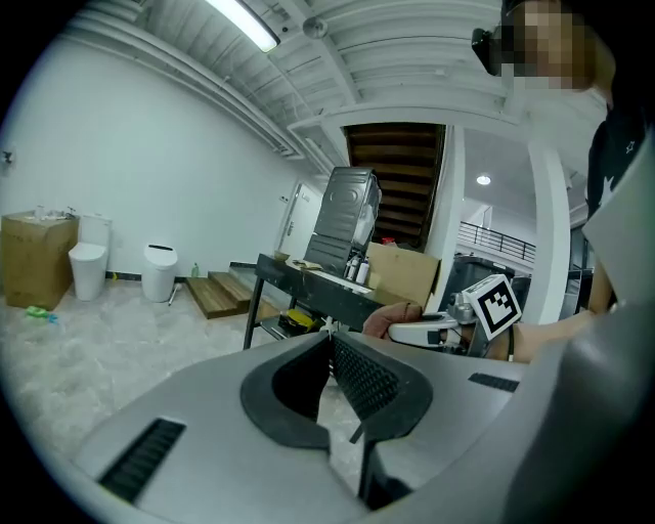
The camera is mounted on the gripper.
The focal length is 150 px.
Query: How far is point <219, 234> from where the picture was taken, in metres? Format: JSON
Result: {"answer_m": 2.144}
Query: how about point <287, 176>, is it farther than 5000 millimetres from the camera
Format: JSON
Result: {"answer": false}
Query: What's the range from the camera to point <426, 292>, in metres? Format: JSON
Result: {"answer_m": 0.976}
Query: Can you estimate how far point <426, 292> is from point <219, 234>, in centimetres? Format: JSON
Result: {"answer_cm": 275.2}
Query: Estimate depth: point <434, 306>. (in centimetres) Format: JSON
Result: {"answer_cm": 108.4}
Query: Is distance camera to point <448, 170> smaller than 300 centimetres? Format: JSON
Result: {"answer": true}
